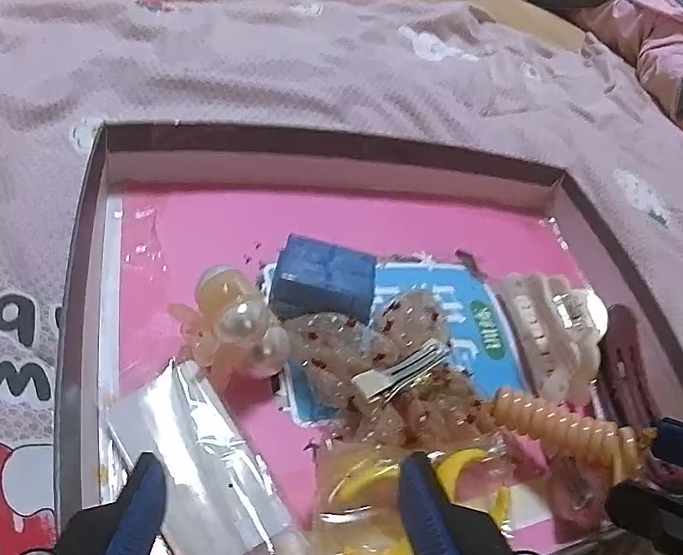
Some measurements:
Taking point column 490, row 534 as the reference, point column 600, row 103 is farther away by 17.5 in.
Weighing point column 169, row 479 against point column 245, row 37 for camera distance, the nearer is point column 169, row 479.
From the look of it, point column 474, row 381 is 9.2 in from the camera.
Point column 383, row 210 appears at a camera distance of 11.8 in.
From point column 245, row 37 to point column 490, row 534 it is 15.9 in.
Along the camera's viewing axis, point column 113, row 487 is 6.1 in out.
